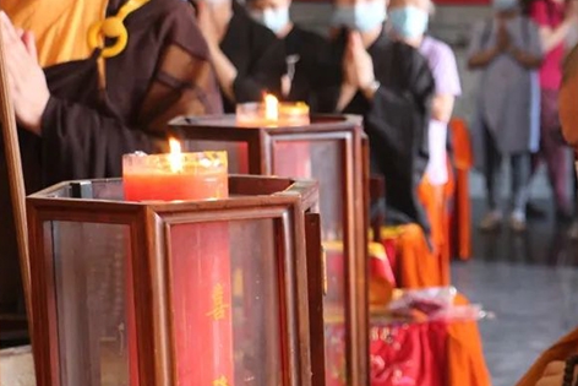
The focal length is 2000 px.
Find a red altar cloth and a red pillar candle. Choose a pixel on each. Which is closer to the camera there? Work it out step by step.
Red altar cloth: at (427, 374), depth ≈ 364.4 cm
Red pillar candle: at (192, 332), depth ≈ 185.2 cm
Depths: 185.2 < 364.4
Closer to the camera: red pillar candle
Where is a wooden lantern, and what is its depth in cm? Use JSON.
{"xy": [339, 226], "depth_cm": 240.1}
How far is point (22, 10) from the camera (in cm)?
248.5
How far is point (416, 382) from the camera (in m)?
3.649
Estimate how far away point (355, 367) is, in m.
2.415
